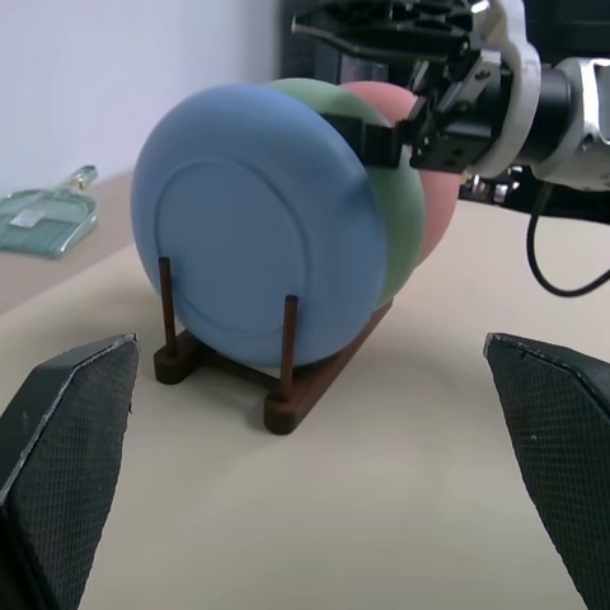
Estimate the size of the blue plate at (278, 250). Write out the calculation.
True size: about 17.3 cm
Endpoints: (172, 112), (348, 342)
Size in the image = sqrt((348 - 172)^2 + (342 - 112)^2) = 290 px
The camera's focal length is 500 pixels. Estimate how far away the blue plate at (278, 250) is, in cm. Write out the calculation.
Depth = focal length * true size / size in the image = 500 * 17.3 / 290 = 29.8 cm
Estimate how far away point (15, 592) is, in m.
0.06
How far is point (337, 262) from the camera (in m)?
0.27
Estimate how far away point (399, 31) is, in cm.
23.1
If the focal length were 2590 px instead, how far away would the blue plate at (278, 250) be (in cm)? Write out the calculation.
Depth = focal length * true size / size in the image = 2590 * 17.3 / 290 = 154.5 cm
